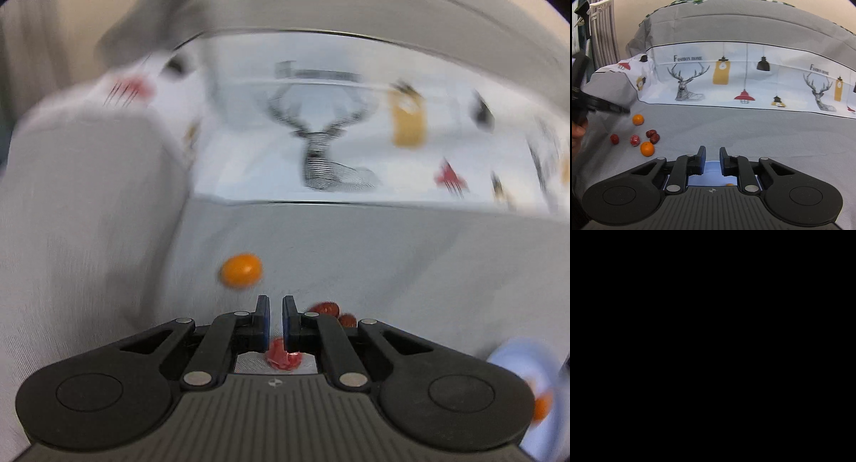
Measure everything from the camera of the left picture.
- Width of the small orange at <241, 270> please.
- 4.8 centimetres
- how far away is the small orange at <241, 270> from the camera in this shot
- 26.9 centimetres
